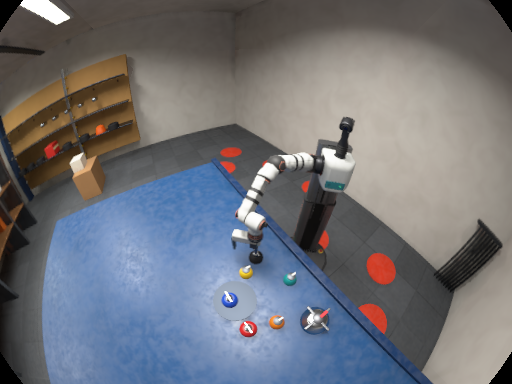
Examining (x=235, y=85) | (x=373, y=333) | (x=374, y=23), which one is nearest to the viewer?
(x=373, y=333)

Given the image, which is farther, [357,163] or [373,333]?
[357,163]

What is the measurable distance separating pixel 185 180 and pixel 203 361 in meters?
1.28

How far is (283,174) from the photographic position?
312.2 cm

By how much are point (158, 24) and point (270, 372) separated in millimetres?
5482

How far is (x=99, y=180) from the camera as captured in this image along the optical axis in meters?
2.57

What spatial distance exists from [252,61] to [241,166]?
2608 mm

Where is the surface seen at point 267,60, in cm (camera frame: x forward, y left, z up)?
(310.8, -24.0, 274.7)

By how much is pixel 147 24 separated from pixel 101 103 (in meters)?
2.10

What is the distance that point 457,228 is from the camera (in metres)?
1.19

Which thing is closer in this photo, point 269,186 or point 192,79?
point 269,186

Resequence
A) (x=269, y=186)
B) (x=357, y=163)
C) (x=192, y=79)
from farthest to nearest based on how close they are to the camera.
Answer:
(x=192, y=79)
(x=269, y=186)
(x=357, y=163)

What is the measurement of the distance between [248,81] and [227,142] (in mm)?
1665

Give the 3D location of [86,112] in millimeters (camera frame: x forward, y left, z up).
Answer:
(2491, 3751, 1759)

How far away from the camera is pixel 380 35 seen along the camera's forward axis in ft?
4.07

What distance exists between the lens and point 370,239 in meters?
2.02

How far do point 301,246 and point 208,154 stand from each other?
2786 millimetres

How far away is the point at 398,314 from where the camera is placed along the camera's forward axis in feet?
3.91

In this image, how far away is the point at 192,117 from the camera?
443.7 centimetres

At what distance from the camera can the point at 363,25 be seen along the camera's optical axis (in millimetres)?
1330

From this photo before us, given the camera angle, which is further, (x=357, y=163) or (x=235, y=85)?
(x=235, y=85)

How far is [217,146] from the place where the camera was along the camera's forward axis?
395.4cm

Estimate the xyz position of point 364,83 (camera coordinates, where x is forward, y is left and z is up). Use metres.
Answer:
(1.790, -1.423, 1.423)
